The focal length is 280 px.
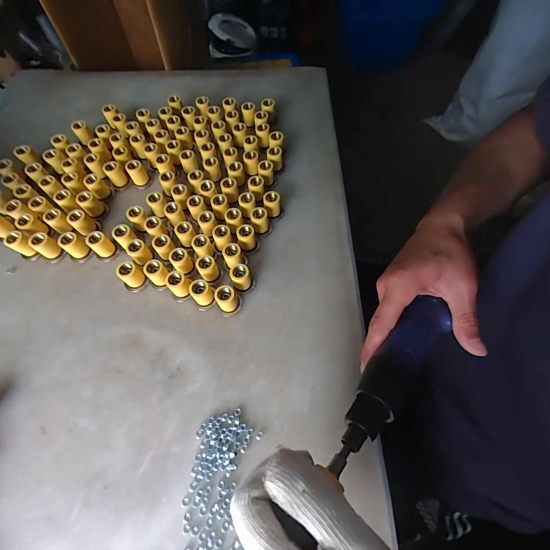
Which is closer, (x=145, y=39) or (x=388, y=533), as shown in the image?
(x=388, y=533)

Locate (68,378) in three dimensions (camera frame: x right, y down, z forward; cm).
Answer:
(-22.4, 11.2, 30.6)

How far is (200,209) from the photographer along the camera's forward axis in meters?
0.37

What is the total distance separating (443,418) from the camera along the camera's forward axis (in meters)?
0.33

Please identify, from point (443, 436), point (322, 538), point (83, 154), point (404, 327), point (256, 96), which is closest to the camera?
point (322, 538)

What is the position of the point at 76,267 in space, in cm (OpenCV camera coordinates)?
(-25.8, -1.0, 36.7)

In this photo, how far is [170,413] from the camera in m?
0.29

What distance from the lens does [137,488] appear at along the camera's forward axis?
26.4 centimetres

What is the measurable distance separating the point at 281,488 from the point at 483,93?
1.54m

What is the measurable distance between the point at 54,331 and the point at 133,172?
23.2 cm

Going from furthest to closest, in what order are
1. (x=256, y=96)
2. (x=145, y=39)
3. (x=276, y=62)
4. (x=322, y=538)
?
(x=276, y=62) > (x=145, y=39) > (x=256, y=96) > (x=322, y=538)

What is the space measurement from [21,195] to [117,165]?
12.6cm

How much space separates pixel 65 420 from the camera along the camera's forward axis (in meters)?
0.29

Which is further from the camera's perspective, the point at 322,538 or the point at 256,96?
the point at 256,96

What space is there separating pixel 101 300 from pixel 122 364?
0.09 metres

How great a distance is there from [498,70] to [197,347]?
4.820ft

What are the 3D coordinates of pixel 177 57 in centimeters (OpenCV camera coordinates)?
(-20.2, -44.9, 58.2)

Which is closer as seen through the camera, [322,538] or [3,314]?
[322,538]

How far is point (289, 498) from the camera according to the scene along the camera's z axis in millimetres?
151

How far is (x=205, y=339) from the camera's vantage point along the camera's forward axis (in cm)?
32.4

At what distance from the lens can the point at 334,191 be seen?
422mm

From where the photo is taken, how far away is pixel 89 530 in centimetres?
25.1

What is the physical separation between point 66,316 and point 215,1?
69.08 inches
